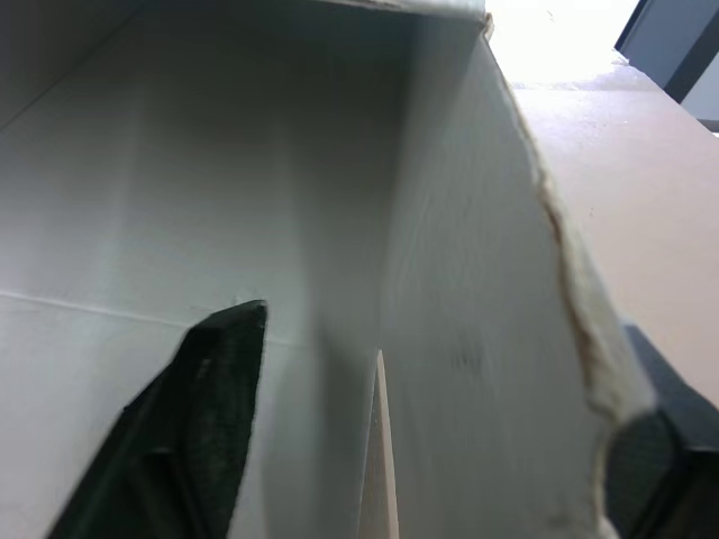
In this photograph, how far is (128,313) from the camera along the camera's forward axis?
0.123 m

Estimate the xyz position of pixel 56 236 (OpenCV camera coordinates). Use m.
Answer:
(-0.094, -0.012, 0.135)

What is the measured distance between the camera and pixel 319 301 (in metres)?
0.132

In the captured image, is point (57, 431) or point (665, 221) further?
point (665, 221)

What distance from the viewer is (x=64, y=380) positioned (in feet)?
0.355

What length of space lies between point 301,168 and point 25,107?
11.3 cm

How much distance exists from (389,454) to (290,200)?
9.2 cm

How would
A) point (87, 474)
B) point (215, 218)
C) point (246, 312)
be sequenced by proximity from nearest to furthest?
point (87, 474) < point (246, 312) < point (215, 218)

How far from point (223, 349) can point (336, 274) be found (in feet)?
0.218

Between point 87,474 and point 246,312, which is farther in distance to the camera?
point 246,312

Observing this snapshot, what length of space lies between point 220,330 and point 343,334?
0.054 m

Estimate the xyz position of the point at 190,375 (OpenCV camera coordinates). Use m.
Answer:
(-0.026, 0.016, 0.067)

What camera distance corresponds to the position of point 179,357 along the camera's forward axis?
0.070 metres

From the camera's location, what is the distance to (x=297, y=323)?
0.413 ft

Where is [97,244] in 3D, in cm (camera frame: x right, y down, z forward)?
(-8.1, -0.9, 13.6)

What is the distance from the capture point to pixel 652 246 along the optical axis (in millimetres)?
171

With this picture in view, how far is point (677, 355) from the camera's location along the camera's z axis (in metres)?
0.138

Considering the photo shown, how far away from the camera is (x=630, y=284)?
155 mm

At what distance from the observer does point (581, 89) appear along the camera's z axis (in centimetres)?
25.3

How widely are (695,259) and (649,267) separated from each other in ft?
0.082

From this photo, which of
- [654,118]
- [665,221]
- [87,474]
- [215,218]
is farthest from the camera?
[654,118]

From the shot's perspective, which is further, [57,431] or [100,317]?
[100,317]

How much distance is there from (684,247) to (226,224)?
0.590ft
